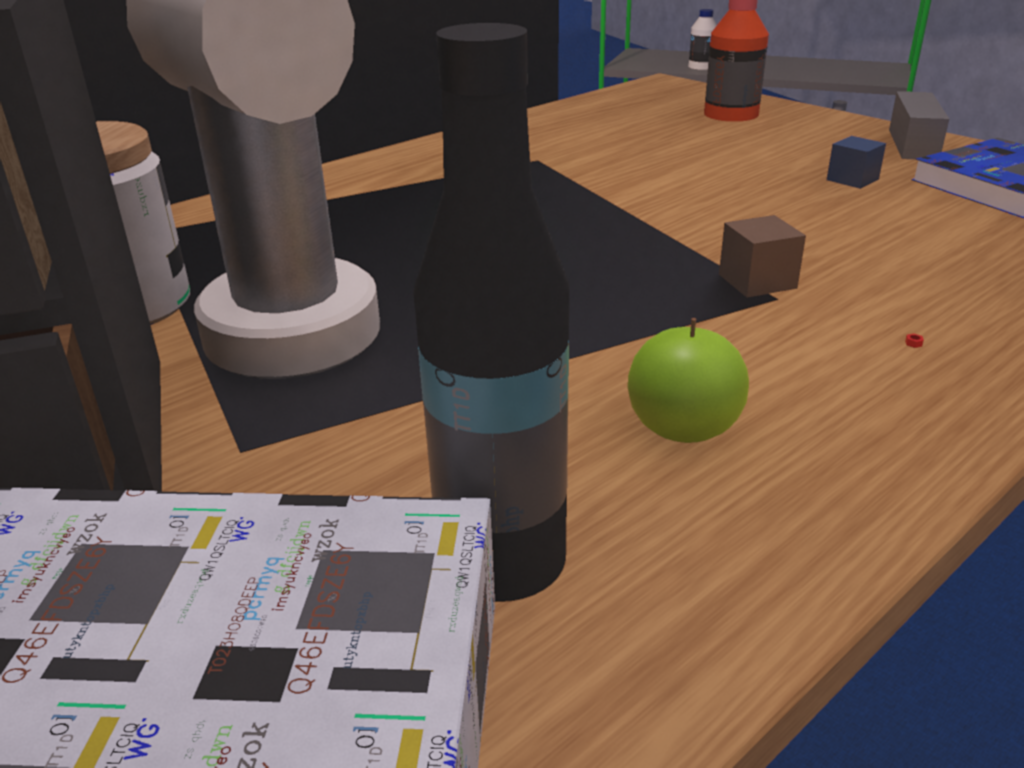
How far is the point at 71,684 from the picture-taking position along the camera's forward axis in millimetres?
282

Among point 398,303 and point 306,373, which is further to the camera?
point 398,303

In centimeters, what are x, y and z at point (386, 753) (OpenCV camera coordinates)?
(-3.6, 10.7, 25.9)

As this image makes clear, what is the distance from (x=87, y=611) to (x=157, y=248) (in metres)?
0.348

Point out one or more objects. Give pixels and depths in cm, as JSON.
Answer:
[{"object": "block", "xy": [918, 124], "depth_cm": 86.3}]

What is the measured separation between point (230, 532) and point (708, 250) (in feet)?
1.568

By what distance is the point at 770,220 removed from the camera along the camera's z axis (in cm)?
64.7

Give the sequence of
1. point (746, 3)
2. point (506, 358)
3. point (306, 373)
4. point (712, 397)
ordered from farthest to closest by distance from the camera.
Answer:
point (746, 3)
point (306, 373)
point (712, 397)
point (506, 358)

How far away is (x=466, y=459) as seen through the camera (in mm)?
354

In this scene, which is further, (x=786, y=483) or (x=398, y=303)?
(x=398, y=303)

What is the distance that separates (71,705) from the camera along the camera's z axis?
275 millimetres

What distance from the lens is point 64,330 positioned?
420 mm

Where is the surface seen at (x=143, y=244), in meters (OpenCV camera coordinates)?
(-0.242, -0.092, 0.589)

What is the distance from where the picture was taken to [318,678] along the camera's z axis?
28.2 cm

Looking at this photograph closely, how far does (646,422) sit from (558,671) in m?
0.159

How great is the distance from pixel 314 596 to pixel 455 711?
0.233ft

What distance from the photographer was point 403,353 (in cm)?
57.8

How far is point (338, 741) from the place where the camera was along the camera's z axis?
0.262 metres
